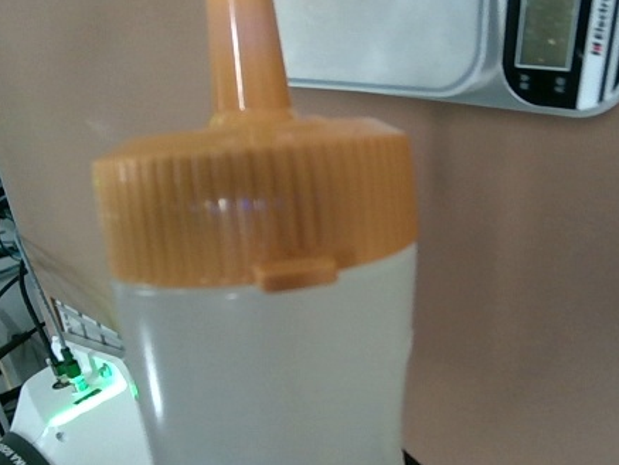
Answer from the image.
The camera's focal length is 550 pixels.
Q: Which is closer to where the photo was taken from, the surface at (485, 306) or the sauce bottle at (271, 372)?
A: The closer one is the sauce bottle at (271, 372).
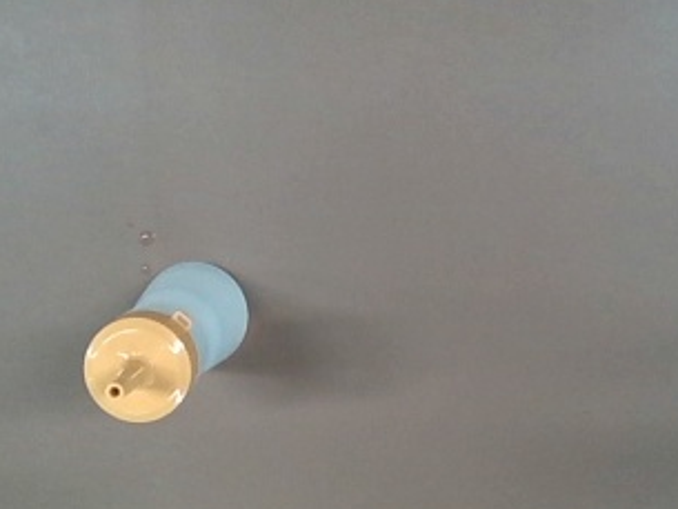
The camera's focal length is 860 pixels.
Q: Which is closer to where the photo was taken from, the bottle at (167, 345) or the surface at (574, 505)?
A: The closer one is the bottle at (167, 345).
